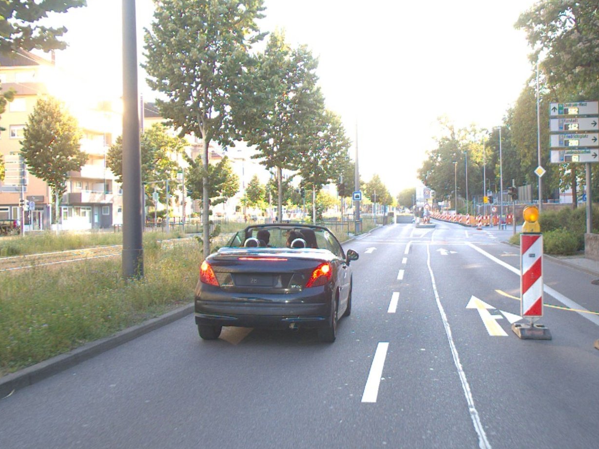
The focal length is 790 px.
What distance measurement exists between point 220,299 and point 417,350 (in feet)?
7.43

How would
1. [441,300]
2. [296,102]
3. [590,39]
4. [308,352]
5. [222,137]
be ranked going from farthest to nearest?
[296,102]
[590,39]
[222,137]
[441,300]
[308,352]

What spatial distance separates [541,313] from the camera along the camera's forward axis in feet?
39.7

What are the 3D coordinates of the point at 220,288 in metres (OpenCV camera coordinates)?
(-0.88, 0.68, 8.94)

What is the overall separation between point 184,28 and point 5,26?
32.6 feet

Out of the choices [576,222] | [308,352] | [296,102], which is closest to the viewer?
[308,352]

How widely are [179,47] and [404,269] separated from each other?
7896mm

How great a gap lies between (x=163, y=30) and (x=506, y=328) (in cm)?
1121

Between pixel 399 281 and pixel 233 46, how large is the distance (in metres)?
6.30

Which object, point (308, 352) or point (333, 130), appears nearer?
point (308, 352)

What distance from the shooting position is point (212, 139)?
18.3 m

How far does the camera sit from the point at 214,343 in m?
9.38

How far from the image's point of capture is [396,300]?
1369cm

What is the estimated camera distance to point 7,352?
7684 mm

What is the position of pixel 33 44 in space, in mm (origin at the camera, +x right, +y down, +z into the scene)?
(-2853, -1855, 8694)

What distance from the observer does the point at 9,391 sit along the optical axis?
6684 millimetres

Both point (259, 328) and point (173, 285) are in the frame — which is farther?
point (173, 285)

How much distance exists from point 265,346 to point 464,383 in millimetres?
2710

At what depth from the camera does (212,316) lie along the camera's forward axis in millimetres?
8872

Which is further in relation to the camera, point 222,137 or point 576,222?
point 576,222

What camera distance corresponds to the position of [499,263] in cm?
2376

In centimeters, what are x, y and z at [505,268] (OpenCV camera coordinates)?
(569, 117, 2146)

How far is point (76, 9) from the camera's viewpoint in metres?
8.49
